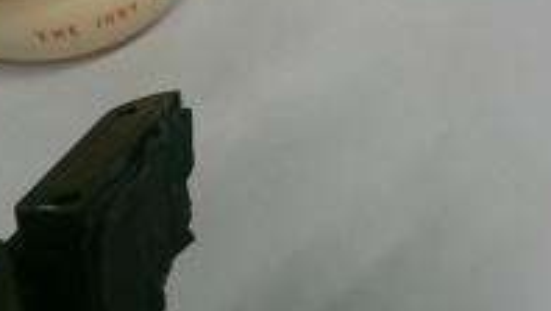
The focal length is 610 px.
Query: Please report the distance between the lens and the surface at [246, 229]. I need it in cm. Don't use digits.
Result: Eighteen centimetres
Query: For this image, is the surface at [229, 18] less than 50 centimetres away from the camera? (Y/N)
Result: Y
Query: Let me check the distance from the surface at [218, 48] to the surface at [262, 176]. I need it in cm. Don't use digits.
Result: Five centimetres
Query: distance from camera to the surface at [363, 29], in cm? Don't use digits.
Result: Twenty-two centimetres
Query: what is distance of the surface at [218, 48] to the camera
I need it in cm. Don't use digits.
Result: Twenty-one centimetres
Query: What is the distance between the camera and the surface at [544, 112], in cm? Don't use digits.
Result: Twenty-one centimetres
